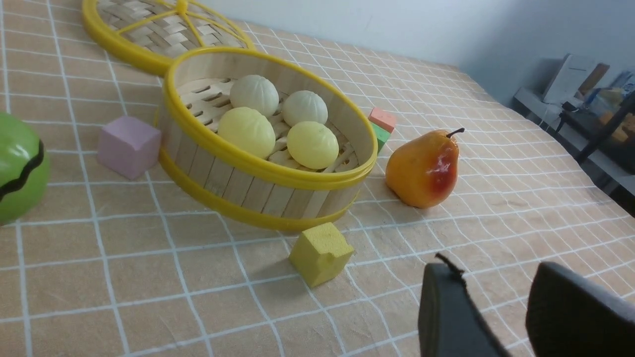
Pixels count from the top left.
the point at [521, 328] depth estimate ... 11.6 centimeters
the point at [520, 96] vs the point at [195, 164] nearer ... The point at [195, 164]
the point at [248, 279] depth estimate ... 34.9 centimeters
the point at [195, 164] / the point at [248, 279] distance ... 10.8 centimeters
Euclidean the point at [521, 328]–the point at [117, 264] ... 27.3 centimeters
